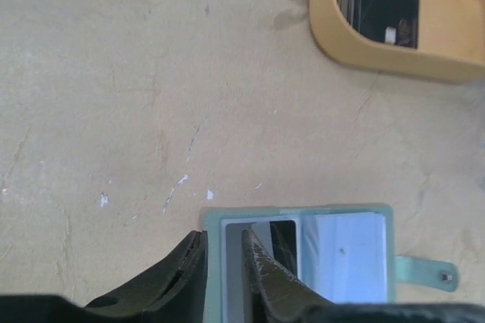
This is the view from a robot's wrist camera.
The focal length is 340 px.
Along where the gripper points, the separation between its tips and the black VIP credit card at (380, 12) is 18.6 cm.
To center on the black VIP credit card at (380, 12), the arm must translate right.
